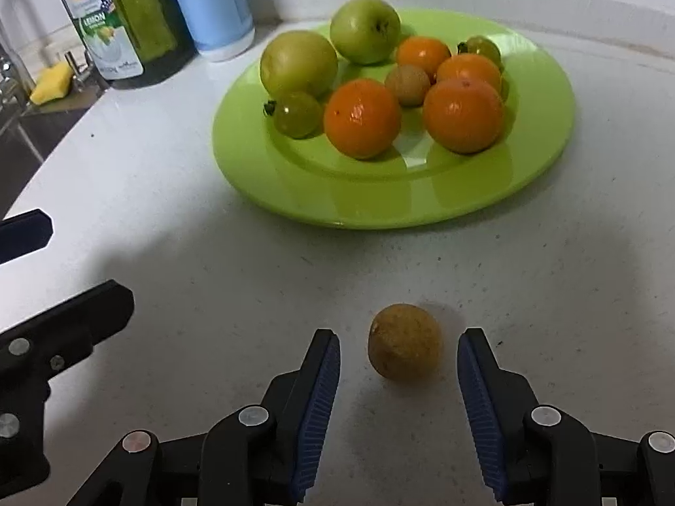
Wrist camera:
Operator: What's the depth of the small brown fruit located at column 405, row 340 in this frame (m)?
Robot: ~0.135 m.
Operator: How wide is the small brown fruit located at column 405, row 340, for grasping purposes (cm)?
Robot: ~2.7 cm.
